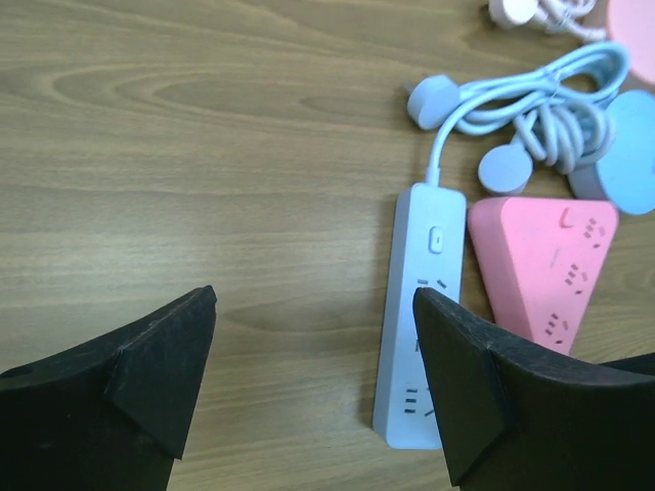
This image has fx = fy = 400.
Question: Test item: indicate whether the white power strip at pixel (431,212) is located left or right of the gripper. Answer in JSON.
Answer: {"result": "right"}

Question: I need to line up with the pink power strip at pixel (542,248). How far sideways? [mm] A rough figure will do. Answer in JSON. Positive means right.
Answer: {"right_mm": 155}

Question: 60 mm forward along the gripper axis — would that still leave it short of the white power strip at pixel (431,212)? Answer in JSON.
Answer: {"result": true}

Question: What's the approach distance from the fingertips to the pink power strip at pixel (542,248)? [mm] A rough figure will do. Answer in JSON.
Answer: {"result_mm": 95}

